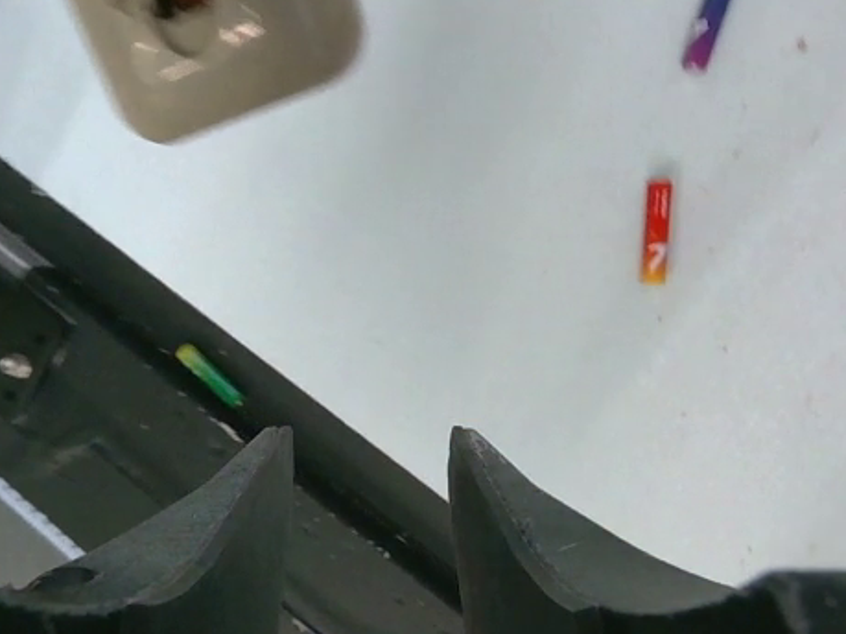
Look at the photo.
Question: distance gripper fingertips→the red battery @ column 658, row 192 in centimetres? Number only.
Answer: 22

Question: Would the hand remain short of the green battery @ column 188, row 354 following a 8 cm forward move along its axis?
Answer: Yes.

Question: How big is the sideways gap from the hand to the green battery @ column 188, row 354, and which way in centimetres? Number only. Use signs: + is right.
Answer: -10

